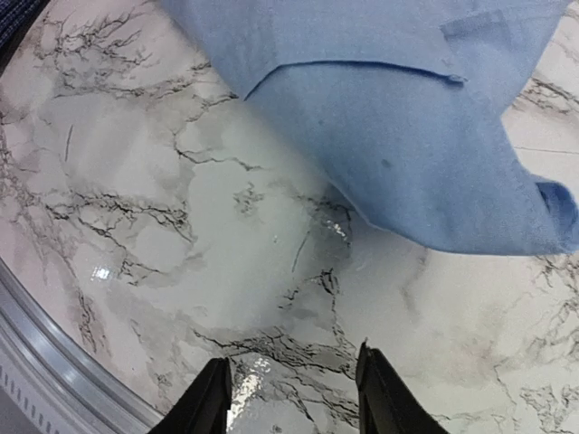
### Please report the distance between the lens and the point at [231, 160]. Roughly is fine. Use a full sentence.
The point at [231, 160] lies at roughly 17 centimetres from the camera.

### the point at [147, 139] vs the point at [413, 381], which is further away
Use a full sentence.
Between the point at [147, 139] and the point at [413, 381], the greater distance from the camera belongs to the point at [147, 139].

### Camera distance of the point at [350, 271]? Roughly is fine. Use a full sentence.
Judging by eye, the point at [350, 271] is 16 centimetres from the camera.

